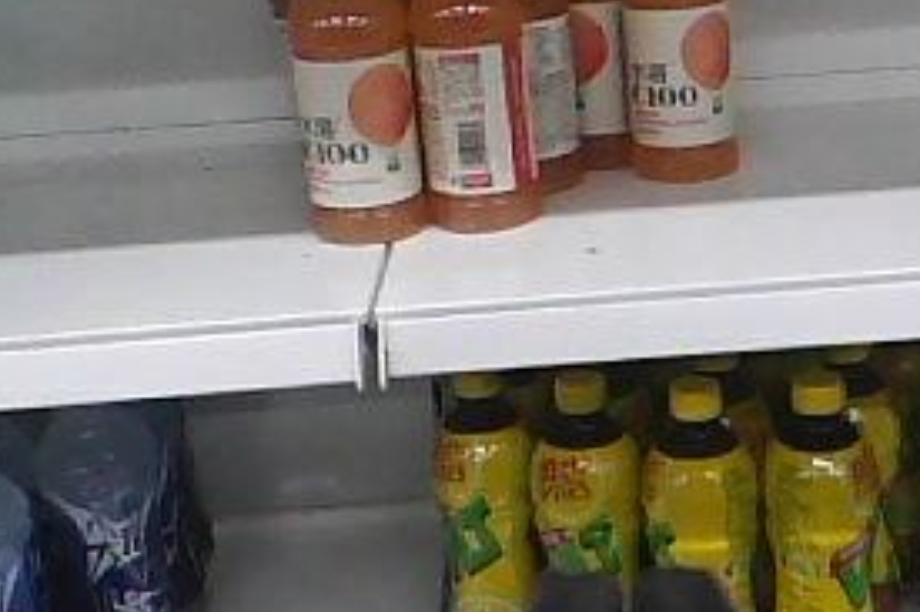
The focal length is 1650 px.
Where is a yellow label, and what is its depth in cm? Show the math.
Location: (580, 483)
Edges: (533, 514), (637, 509)
Span in the image = √((637 - 533)² + (514 - 509)²) = 104 px
Physical span ≈ 6.1 cm
Depth = focal length × physical span / span in the image = 1650 × 6.1 / 104 = 96.8 cm
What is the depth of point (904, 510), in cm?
104.2
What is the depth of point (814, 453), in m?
0.924
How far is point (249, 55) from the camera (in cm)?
111.3
